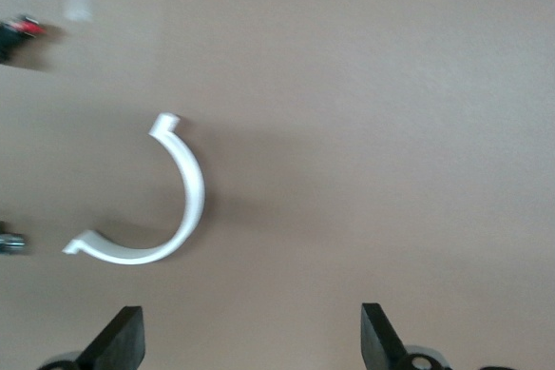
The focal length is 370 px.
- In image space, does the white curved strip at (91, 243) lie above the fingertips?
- Yes.
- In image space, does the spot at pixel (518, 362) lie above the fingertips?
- No.
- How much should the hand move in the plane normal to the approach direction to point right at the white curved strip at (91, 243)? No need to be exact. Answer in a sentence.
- The sideways and vertical offset from the gripper's axis to the white curved strip at (91, 243) is 20 centimetres to the left and 4 centimetres down.
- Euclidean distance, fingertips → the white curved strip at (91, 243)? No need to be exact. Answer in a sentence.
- The gap between the jaw tips and the white curved strip at (91, 243) is about 31 centimetres.
